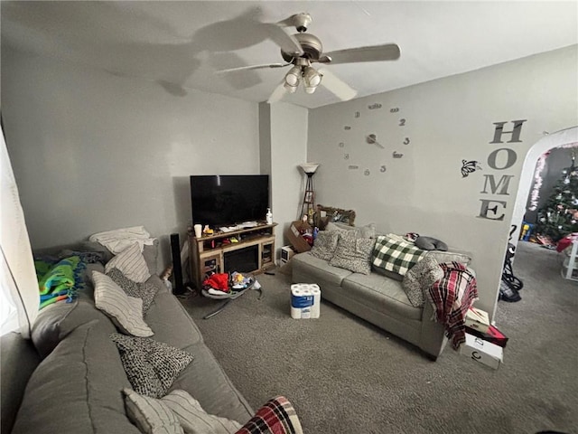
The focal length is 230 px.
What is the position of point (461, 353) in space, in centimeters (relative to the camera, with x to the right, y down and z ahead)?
(143, 112, 193)

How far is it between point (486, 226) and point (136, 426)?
2.86 meters

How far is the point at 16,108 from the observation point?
1941mm

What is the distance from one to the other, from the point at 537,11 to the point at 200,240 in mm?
3181

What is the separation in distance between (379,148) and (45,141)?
3424 mm

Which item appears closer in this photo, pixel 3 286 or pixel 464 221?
pixel 3 286

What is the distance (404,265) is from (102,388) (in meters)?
2.35

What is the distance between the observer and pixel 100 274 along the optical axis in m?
1.60

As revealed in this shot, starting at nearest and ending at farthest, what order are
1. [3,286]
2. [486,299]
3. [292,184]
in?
[3,286], [486,299], [292,184]

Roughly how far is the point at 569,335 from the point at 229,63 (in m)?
3.93

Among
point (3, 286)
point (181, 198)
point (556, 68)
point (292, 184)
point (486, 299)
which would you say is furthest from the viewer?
point (292, 184)

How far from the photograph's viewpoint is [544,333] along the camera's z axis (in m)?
2.17

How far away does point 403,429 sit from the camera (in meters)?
1.38

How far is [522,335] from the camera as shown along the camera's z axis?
84.0 inches

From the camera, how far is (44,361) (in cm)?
89

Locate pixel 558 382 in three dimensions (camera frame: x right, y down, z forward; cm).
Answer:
(193, 118, 167)

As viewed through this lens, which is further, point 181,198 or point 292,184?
point 292,184

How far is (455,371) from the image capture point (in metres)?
1.78

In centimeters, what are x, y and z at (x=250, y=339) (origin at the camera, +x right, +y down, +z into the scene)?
(-34, 109, 208)

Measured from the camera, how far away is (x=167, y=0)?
1.28 m

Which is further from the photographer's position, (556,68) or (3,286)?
(556,68)

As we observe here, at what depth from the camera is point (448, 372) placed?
177 centimetres

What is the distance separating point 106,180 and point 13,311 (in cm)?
174
